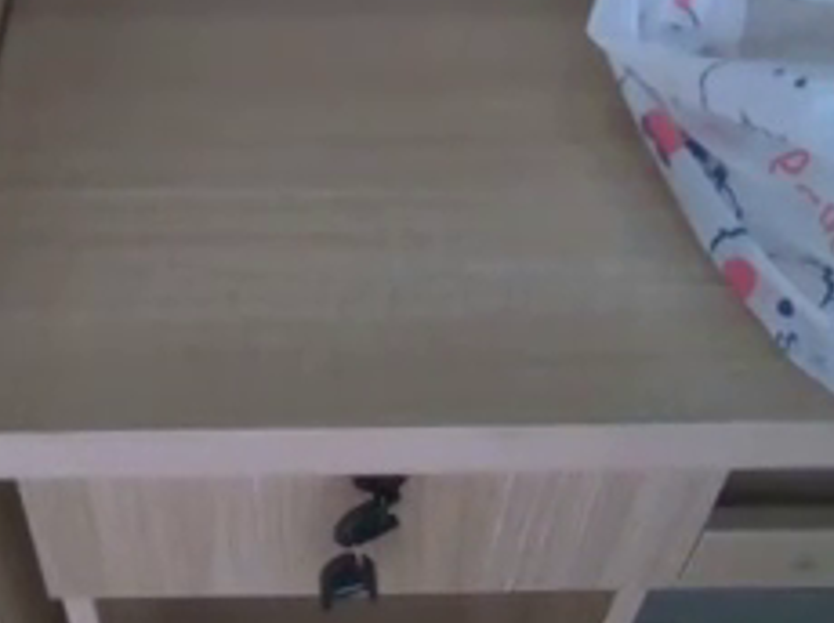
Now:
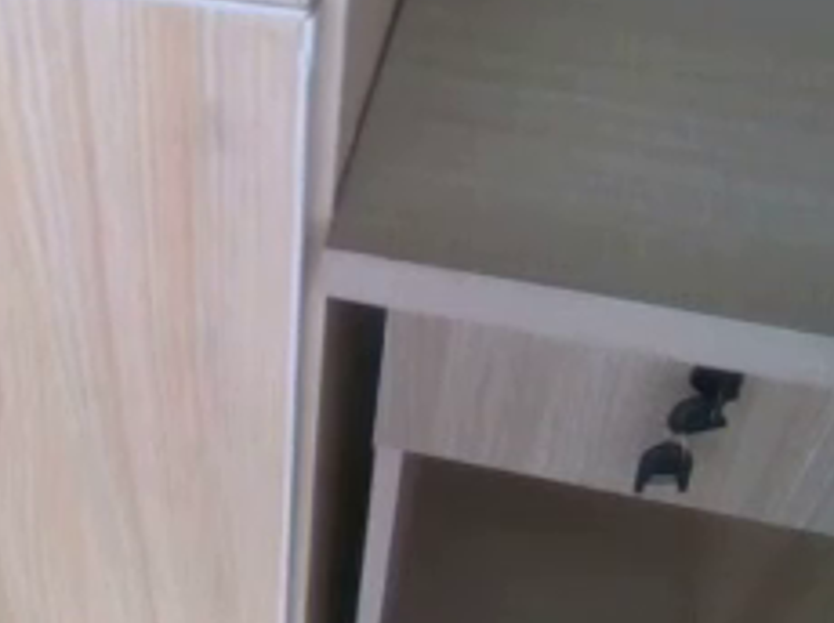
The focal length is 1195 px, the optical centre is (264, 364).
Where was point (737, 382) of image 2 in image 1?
[399, 482]
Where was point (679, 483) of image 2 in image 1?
[368, 587]
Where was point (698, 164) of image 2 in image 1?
[320, 246]
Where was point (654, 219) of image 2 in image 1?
[279, 321]
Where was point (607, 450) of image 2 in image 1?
[290, 563]
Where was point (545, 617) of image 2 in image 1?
out of view
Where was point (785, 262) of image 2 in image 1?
[422, 348]
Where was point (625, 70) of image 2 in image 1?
[235, 148]
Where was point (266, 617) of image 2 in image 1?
out of view
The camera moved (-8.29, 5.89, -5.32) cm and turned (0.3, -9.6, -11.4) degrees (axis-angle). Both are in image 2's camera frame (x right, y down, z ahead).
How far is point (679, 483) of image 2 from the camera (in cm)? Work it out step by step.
Same point in image 1: (368, 587)
Lens distortion: small
Without the rotation = (368, 587) rotated by (-0.3, 9.6, 11.4) degrees = (525, 636)
Disparity in x = 525 - 679 = -154 px
Pixels from centre = 525 - 264 = 261 px
Depth = (focal length * move right - pixels from centre * move ahead) / disparity = (1195 * (-8.29) - 261 * (-5.32)) / (-154) = (-9906.55 - (-1388.52)) / (-154) = -8518.03 / (-154) = 55.3 cm
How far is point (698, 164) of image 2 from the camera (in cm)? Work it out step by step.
Same point in image 1: (320, 246)
Lens distortion: small
Without the rotation = (320, 246) rotated by (-0.3, 9.6, 11.4) degrees = (545, 283)
Disparity in x = 545 - 698 = -153 px
Pixels from centre = 545 - 264 = 281 px
Depth = (focal length * move right - pixels from centre * move ahead) / disparity = (1195 * (-8.29) - 281 * (-5.32)) / (-153) = (-9906.55 - (-1494.92)) / (-153) = -8411.63 / (-153) = 55.0 cm
